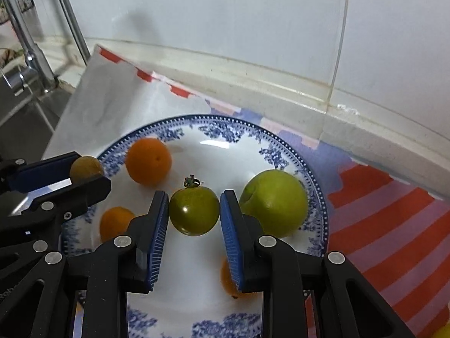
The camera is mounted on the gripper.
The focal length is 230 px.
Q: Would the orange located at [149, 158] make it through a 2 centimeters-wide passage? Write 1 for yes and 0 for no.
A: 0
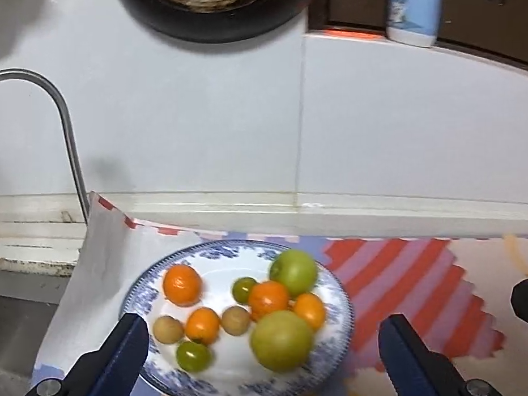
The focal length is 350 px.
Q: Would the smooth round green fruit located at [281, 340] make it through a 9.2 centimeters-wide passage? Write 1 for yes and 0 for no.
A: 1
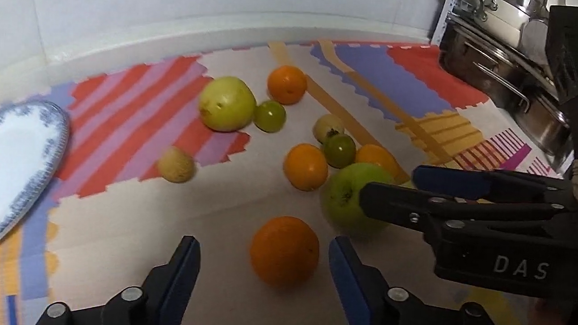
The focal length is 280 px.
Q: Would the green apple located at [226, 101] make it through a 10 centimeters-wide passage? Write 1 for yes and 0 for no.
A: 1
